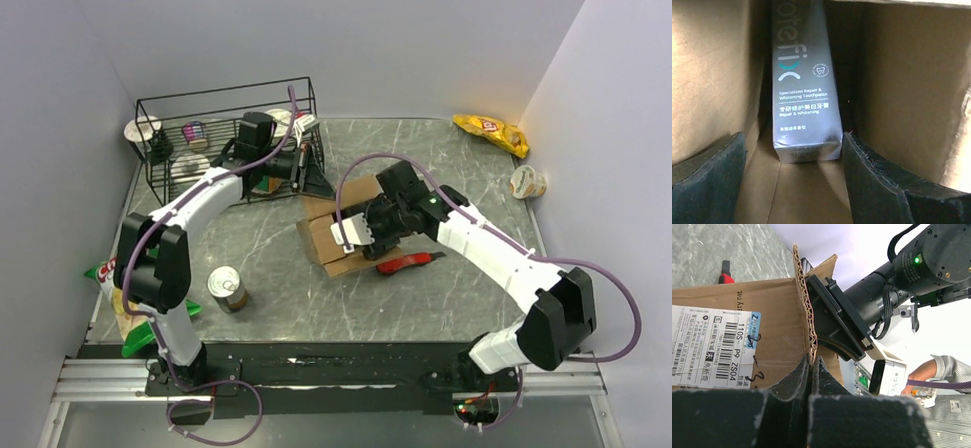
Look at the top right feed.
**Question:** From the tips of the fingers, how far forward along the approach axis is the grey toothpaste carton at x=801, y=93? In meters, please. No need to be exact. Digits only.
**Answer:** 0.03

